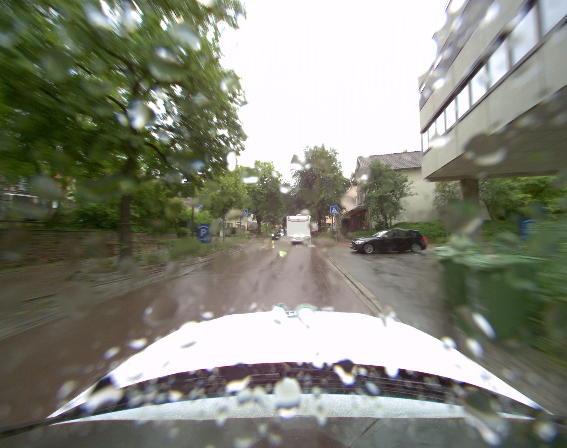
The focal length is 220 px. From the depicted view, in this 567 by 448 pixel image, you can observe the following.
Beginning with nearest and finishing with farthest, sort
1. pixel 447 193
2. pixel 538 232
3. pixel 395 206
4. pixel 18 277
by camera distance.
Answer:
pixel 538 232, pixel 18 277, pixel 395 206, pixel 447 193

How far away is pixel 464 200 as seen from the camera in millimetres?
15486

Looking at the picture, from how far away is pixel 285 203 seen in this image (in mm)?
34015

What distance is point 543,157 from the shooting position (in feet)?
39.6

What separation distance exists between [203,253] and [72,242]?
5.78 meters

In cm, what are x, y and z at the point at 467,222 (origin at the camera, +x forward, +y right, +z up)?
(1537, 1306, 7)

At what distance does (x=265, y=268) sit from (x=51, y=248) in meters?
9.33

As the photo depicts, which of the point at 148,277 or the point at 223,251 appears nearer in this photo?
the point at 148,277

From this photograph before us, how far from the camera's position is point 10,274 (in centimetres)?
712

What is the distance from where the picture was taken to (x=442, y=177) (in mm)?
15907

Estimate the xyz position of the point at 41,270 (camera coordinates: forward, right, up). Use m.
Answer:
(7.87, -8.15, -1.56)

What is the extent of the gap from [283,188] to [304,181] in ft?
11.5

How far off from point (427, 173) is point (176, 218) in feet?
63.3

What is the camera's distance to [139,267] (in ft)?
26.4

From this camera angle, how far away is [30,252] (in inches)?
363

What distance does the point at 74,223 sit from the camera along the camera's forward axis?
44.3 feet

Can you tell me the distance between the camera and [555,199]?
733 inches

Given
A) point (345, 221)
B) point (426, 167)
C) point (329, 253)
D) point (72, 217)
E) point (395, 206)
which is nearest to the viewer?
point (329, 253)

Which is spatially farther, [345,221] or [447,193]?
[345,221]

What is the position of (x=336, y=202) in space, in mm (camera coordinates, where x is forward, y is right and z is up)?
(24027, 5818, 2345)

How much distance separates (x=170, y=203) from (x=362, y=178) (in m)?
22.6

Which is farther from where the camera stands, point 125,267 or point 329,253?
point 329,253

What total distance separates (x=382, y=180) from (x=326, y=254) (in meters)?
13.0
